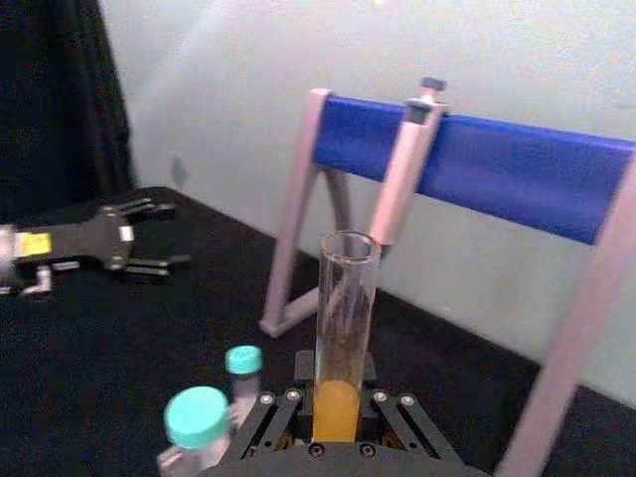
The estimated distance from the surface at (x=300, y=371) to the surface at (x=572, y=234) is 8.7 in.
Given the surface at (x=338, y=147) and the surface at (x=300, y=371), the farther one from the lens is the surface at (x=338, y=147).
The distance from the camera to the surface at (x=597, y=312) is 10.0 in.
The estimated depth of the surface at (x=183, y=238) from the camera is 27.0 in.
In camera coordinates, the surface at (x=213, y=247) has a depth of 25.9 in.
